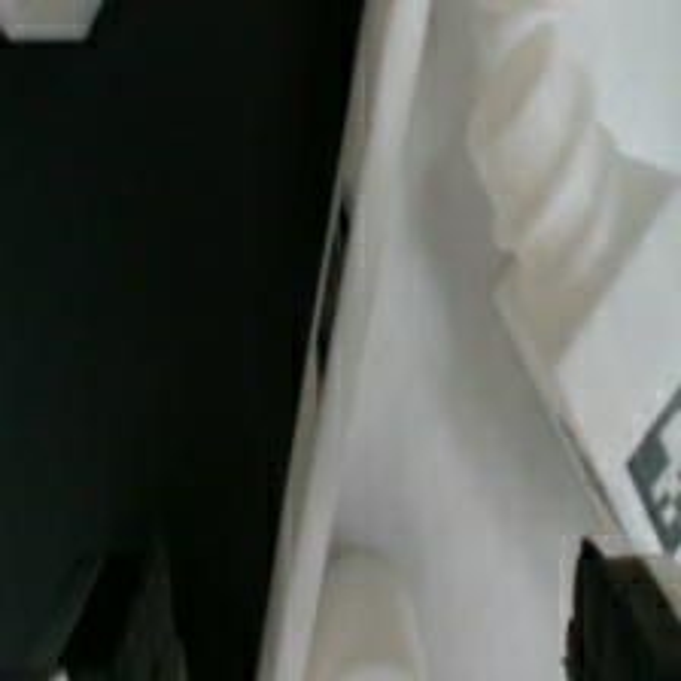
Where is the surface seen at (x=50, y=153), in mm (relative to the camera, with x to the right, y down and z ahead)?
(-66, -23, 108)

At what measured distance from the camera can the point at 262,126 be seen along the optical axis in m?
0.11

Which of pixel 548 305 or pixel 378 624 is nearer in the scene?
pixel 548 305

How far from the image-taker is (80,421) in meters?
0.12

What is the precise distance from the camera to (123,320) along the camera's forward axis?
0.382ft

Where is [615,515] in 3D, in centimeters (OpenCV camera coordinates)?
(5.9, 2.2, 10.6)

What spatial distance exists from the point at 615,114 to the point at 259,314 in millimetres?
92

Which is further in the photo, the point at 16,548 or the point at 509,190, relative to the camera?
the point at 16,548

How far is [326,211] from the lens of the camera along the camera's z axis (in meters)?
0.12

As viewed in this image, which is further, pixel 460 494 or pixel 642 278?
pixel 460 494

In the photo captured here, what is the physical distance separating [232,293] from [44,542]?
0.203ft

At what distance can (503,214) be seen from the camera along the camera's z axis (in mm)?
101

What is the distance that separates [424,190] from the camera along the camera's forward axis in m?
0.12

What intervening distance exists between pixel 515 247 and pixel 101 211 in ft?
0.30

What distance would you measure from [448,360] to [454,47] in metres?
0.04

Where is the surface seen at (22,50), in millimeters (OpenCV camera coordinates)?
(-69, -35, 103)

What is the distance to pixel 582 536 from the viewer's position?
14.2 cm

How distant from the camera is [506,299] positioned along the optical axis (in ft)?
0.40

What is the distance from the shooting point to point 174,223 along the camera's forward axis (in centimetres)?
11.4

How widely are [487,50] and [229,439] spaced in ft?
0.28

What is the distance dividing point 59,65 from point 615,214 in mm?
117
